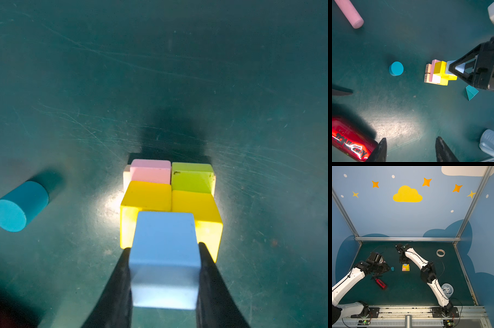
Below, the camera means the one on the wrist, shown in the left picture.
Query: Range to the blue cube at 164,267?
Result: 7.6cm.
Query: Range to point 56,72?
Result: 13.8cm.
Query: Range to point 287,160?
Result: 15.6cm.
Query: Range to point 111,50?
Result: 13.1cm.
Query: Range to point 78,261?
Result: 20.6cm.
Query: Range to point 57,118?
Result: 15.1cm.
